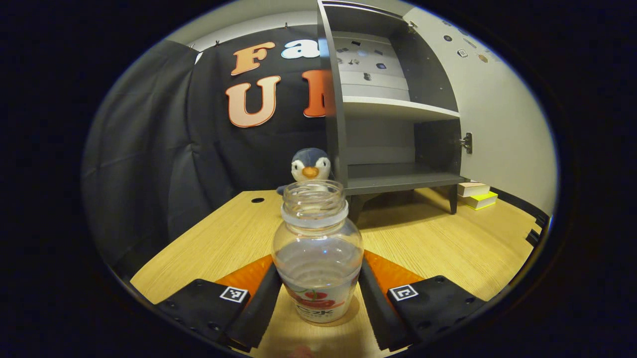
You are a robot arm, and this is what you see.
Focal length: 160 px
Question: Locate a bottle and estimate the distance from the camera (cm).
Answer: [317, 261], 9.4 centimetres

Question: From where this photo was taken, how far away is the spot at [439, 137] in cm? Leave out the unit.
Answer: 38.1

Question: Point to the plush penguin.
Answer: [309, 166]

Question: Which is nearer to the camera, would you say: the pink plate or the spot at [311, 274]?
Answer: Pink plate not visible.

Question: Please tell me the depth of the spot at [423, 211] as seen from the camera. Answer in cm. Leave out the unit.
Answer: 41.2

Question: Relative to the camera, is the spot at [382, 294] farther off than the cabinet? (yes/no)
Answer: No.

